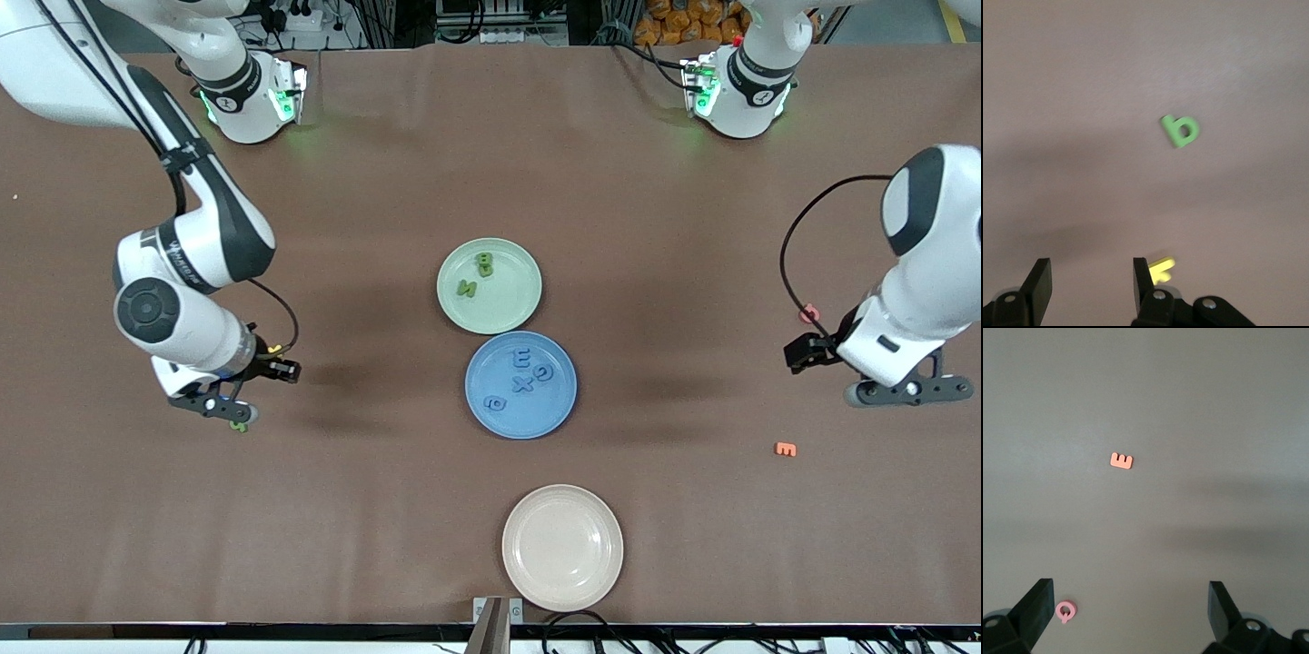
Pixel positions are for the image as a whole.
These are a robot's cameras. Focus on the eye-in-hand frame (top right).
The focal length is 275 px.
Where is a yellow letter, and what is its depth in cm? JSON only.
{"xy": [1162, 268], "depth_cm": 26.8}
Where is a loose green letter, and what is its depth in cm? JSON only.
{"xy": [1180, 131], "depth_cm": 25.1}
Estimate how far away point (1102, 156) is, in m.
0.255
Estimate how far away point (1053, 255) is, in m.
0.273
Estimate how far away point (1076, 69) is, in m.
0.241
